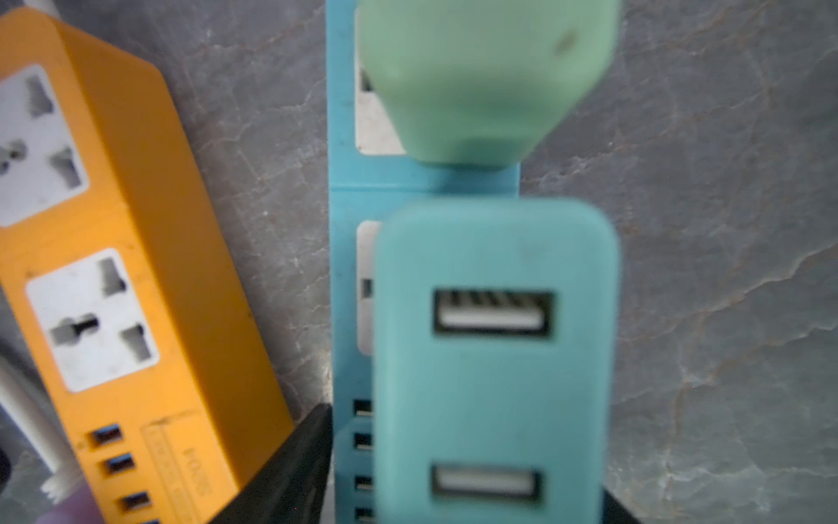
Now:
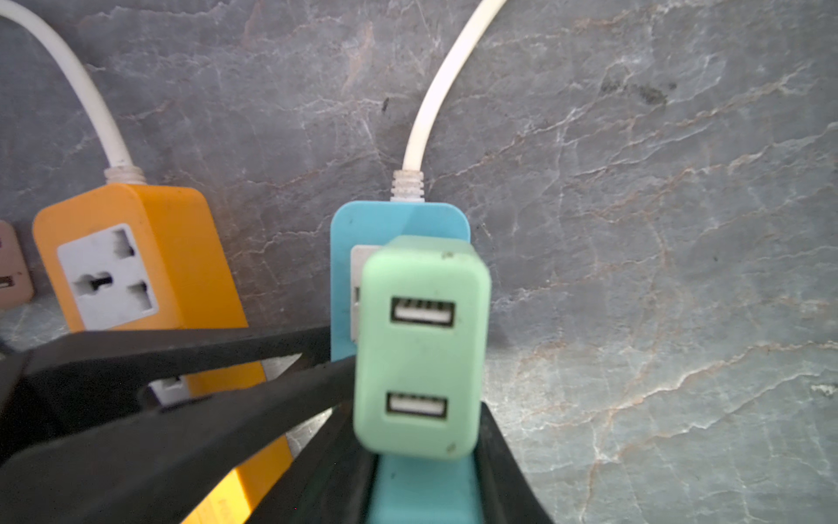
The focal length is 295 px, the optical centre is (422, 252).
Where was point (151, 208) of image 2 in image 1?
[73, 44]
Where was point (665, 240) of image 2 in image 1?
[769, 73]
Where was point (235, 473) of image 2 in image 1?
[204, 410]
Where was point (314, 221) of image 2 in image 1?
[301, 91]
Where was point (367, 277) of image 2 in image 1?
moved
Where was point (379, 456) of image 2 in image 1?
moved
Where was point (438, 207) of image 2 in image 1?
moved
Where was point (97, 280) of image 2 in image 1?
[12, 161]
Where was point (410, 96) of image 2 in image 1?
out of view
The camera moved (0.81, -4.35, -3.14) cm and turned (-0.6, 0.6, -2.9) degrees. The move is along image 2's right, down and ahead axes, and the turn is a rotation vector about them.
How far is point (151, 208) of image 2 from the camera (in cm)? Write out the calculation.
Match in image 1: (73, 44)
Lens distortion: small, but non-square pixels can throw off triangulation
Estimated depth: about 11.1 cm
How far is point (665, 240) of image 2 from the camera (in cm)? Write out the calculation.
Match in image 1: (769, 73)
Lens distortion: small, but non-square pixels can throw off triangulation
Estimated depth: about 12.4 cm
